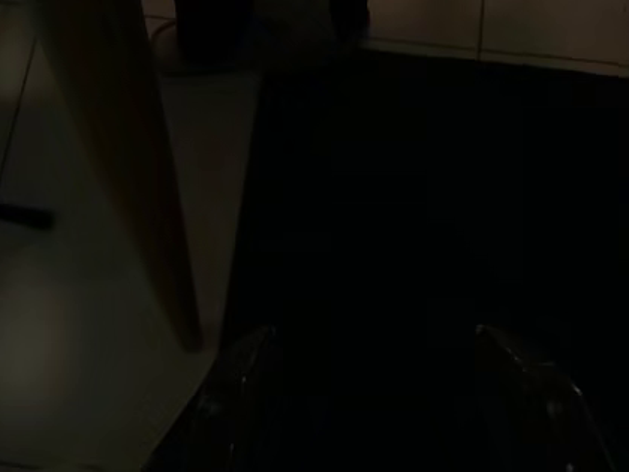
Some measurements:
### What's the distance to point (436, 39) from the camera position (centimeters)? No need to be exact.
80 centimeters.

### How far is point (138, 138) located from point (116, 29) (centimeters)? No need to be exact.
7 centimeters.

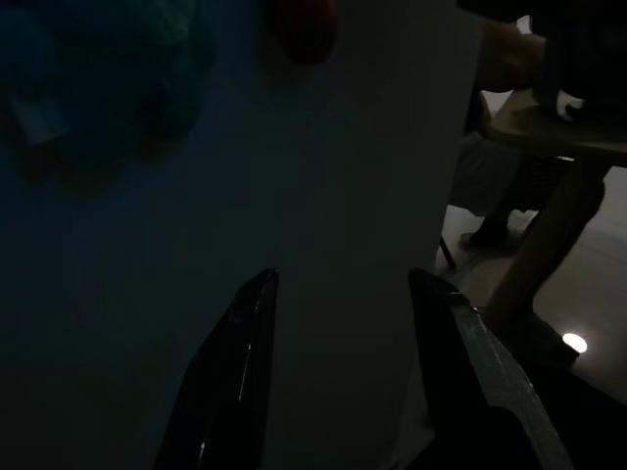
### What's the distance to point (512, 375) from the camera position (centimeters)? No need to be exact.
7 centimeters.

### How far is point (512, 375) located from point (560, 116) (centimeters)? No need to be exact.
62 centimeters.

